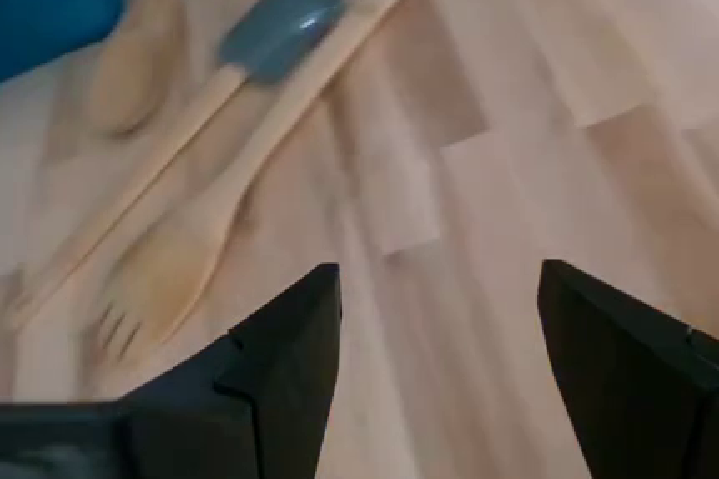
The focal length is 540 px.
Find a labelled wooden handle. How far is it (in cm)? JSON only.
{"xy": [44, 282], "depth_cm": 33.6}
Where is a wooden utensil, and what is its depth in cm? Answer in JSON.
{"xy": [284, 24], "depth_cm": 37.0}
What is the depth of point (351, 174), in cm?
31.4
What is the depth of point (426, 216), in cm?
29.0
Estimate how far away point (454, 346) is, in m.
0.258
